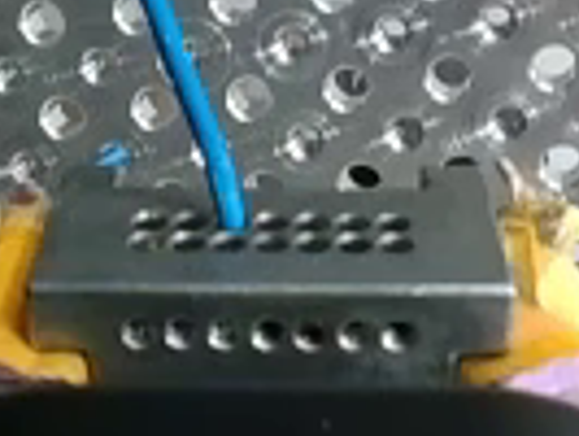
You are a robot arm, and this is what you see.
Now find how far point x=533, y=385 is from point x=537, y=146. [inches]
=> 5.5 inches
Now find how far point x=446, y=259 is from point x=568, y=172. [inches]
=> 5.6 inches
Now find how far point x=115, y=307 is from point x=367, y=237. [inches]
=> 1.0 inches
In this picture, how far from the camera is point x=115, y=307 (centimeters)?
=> 11.7 centimeters
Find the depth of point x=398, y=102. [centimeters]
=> 25.5 centimeters
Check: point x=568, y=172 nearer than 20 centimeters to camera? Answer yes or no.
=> no
